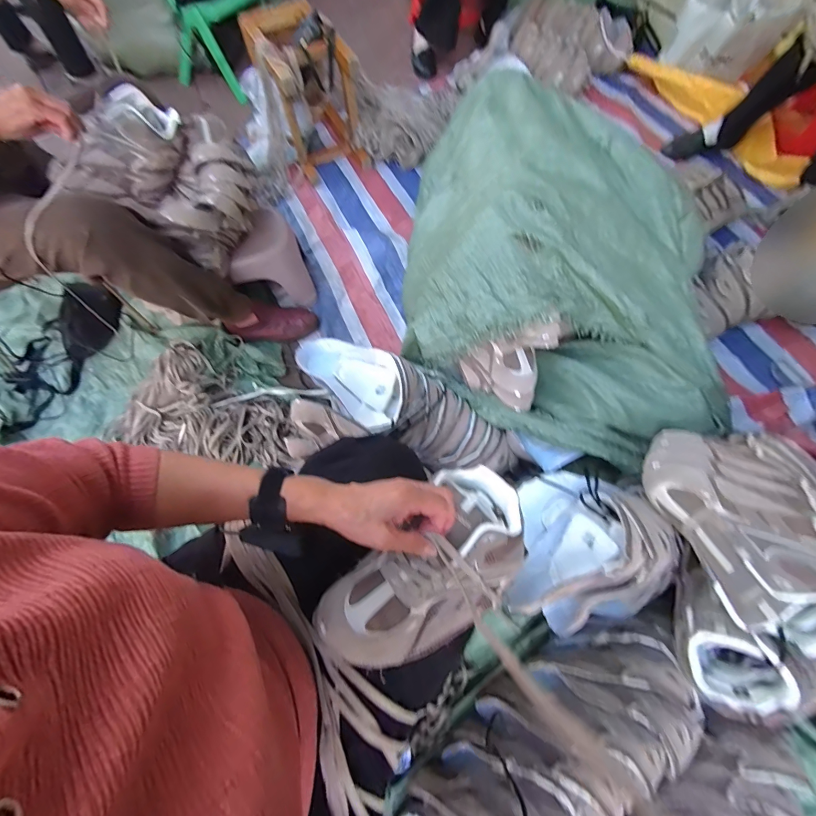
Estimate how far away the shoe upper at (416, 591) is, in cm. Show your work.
Edges: (509, 484), (344, 660)
Physical size ≈ 27.0 cm
Size in the image = √((509 − 344)² + (660 − 484)²) = 241 px
Focal length ≈ 390 px
Depth = focal length × physical size / size in the image = 390 × 27.0 / 241 = 43.7 cm
